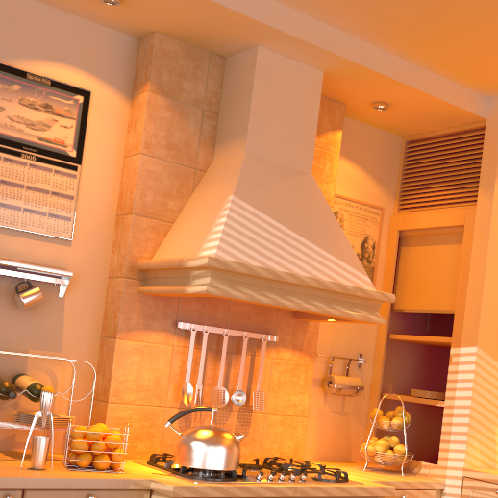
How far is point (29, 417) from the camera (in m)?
3.184
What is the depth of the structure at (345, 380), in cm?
424.8
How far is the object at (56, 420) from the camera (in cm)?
318.9
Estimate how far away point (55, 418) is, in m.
3.183
